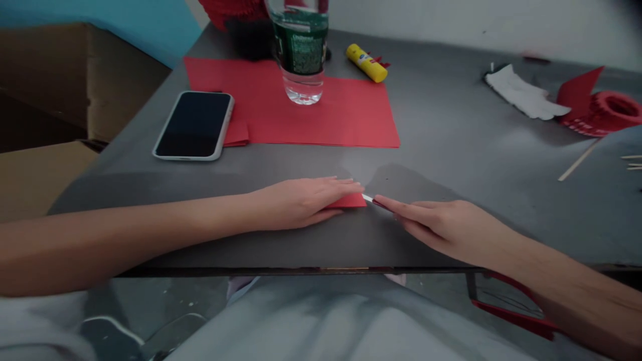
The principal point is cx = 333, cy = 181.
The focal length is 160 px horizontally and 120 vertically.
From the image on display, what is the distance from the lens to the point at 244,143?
0.23 meters

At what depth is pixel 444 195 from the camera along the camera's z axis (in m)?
0.25

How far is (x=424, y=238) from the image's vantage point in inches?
6.25

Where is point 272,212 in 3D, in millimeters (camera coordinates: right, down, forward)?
(-57, 39, 147)

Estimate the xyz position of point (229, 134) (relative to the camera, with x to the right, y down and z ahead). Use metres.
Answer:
(-0.153, -0.091, 0.231)

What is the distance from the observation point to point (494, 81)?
0.37m

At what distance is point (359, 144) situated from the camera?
0.26 meters

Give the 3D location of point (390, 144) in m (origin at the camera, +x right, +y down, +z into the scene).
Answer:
(0.099, -0.083, 0.269)

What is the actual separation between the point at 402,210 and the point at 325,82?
0.34 m

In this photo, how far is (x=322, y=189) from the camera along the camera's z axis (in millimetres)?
169

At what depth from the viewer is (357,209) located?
0.691ft

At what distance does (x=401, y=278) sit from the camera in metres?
0.43

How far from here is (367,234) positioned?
0.669 feet
